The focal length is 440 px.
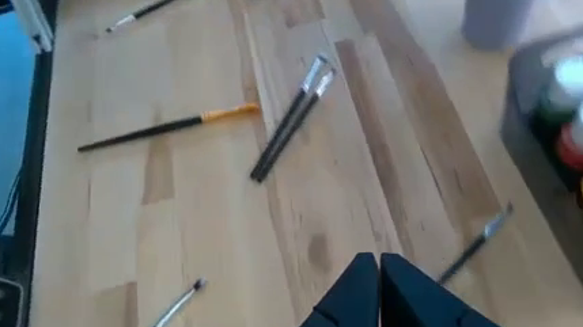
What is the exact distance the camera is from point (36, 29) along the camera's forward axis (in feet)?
1.816

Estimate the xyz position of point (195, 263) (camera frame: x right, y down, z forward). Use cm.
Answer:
(-8.0, 8.5, 37.5)

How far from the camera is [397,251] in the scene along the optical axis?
34.1 cm

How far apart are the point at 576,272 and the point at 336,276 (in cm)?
18.0

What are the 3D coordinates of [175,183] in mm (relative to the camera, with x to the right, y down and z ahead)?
(-105, 20, 421)

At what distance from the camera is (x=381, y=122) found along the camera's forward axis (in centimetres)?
40.6

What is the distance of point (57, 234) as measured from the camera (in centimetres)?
42.1

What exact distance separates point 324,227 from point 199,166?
0.450 ft

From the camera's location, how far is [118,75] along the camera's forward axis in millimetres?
511

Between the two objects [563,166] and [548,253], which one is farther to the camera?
[548,253]

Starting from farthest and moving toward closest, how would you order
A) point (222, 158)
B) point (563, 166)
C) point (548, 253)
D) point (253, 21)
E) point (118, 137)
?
point (253, 21) → point (118, 137) → point (222, 158) → point (548, 253) → point (563, 166)

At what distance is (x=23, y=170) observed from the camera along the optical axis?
1.540ft

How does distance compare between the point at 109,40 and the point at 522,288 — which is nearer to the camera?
the point at 522,288

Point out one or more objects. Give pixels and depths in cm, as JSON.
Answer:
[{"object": "tray", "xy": [578, 240], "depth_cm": 28.0}]

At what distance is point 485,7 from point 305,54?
0.595 ft

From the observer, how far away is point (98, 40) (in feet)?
1.799

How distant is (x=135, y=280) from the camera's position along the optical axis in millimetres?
379

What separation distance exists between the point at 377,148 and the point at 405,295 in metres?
0.324
